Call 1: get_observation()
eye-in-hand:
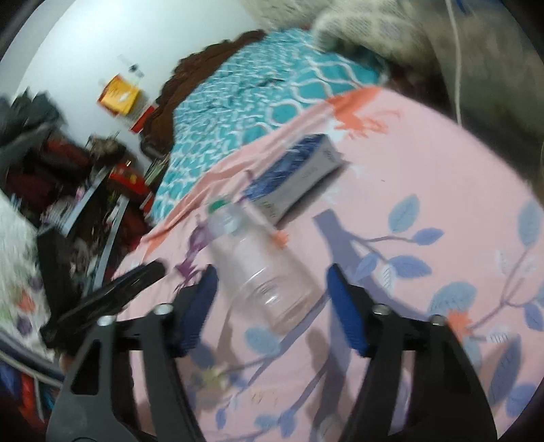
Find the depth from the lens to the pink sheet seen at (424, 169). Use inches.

6.8 inches.

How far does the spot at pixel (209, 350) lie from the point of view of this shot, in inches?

8.0 inches.

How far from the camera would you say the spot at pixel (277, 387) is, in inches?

5.4 inches.

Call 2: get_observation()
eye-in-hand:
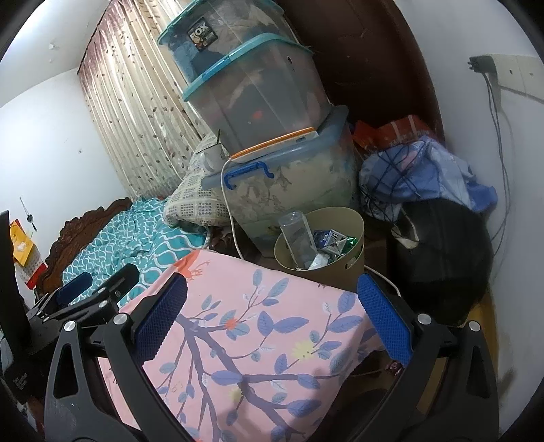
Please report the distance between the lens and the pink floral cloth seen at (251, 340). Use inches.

11.4 inches.

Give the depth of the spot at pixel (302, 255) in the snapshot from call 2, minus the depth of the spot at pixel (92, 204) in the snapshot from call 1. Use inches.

-34.3 inches.

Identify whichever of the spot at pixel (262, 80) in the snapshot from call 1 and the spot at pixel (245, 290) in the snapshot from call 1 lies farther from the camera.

The spot at pixel (262, 80) in the snapshot from call 1.

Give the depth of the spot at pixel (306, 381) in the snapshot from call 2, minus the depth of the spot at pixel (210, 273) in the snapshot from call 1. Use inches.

3.6 inches.

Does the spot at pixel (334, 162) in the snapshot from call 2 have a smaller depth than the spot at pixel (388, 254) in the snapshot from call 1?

No.

